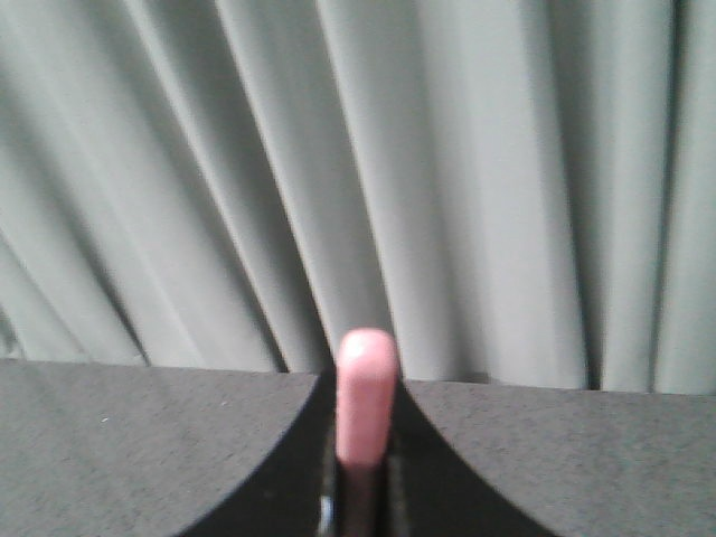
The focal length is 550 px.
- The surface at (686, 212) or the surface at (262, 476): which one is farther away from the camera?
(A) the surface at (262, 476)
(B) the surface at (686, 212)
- B
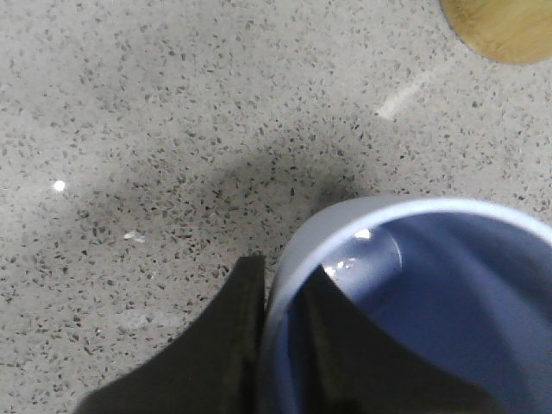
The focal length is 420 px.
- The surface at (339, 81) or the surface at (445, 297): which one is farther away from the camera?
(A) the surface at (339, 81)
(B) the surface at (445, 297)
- A
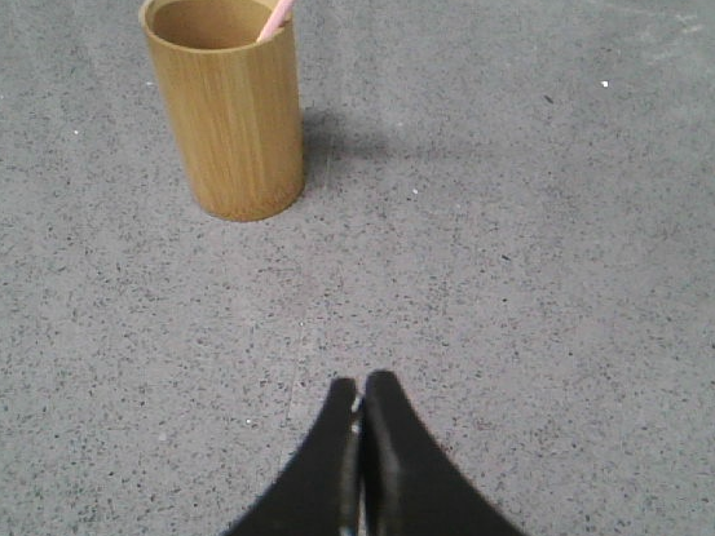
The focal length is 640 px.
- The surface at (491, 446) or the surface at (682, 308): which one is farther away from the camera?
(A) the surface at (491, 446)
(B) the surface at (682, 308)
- B
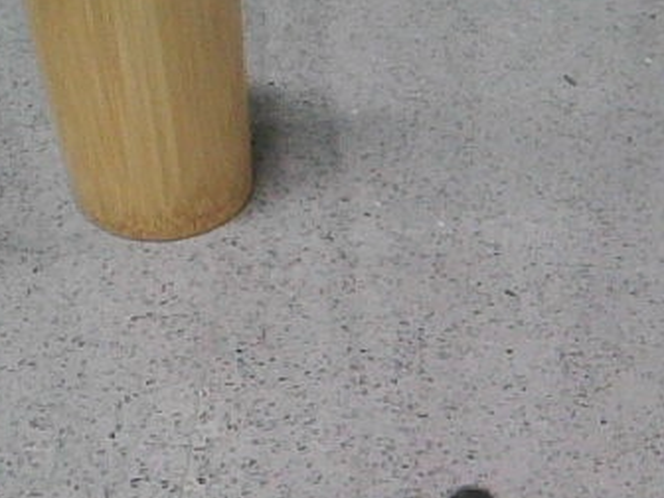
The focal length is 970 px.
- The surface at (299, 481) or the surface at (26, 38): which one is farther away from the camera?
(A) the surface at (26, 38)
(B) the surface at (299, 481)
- A
